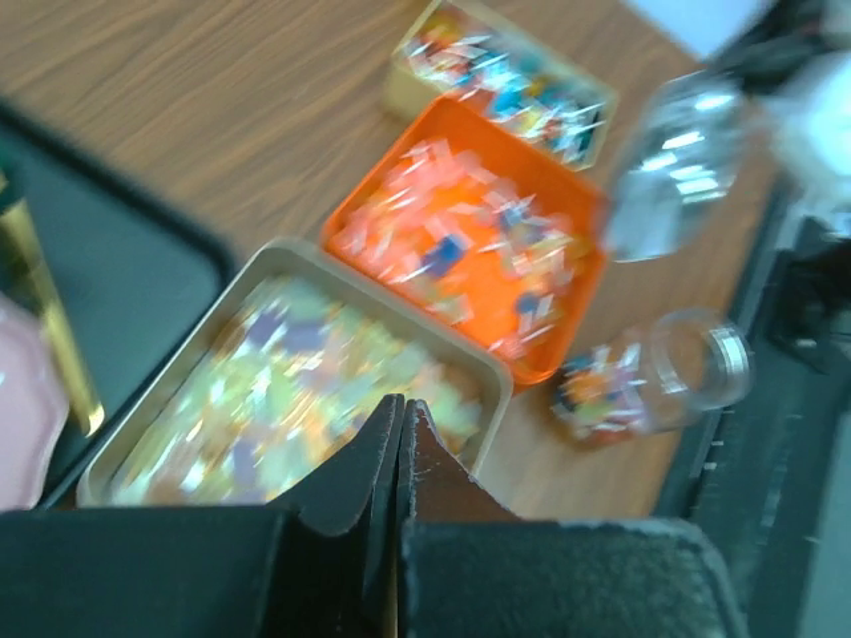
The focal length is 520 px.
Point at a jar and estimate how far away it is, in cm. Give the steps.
Pixel: (648, 382)
Endpoints: (556, 416), (745, 344)
Span in the image = sqrt((745 - 556)**2 + (416 - 344)**2) = 202 px
True span ~ 13.7 cm
Distance = focal length * true span / span in the image = 520 * 13.7 / 202 = 35.3 cm
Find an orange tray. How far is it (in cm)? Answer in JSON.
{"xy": [563, 193], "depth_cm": 44.5}
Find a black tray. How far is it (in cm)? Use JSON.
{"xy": [137, 271], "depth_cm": 34.4}
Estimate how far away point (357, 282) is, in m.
0.338
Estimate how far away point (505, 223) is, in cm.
44.8
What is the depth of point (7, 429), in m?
0.281
